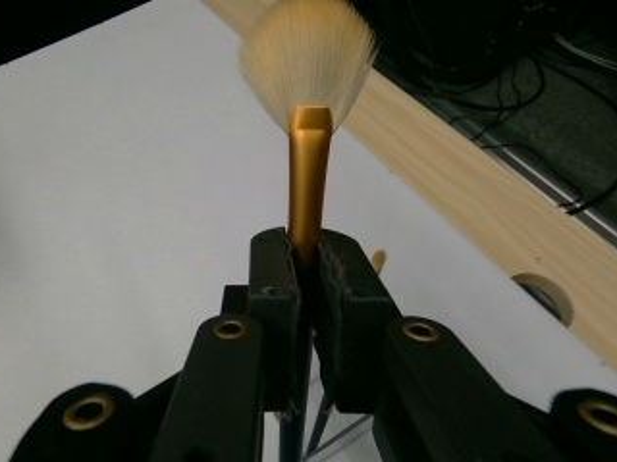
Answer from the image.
So how far away from us is the makeup brush @ (x=307, y=49) in this picture?
Answer: 0.087m
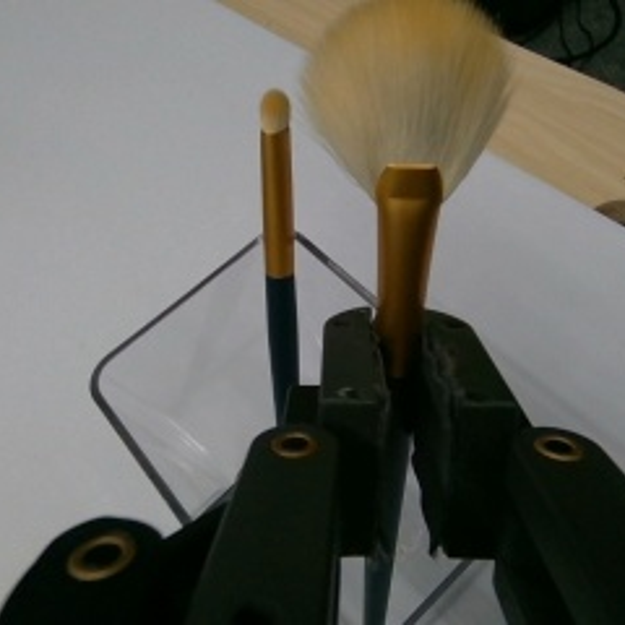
So how far away from us is the brush @ (x=277, y=279) in this picture?
Answer: 0.141m
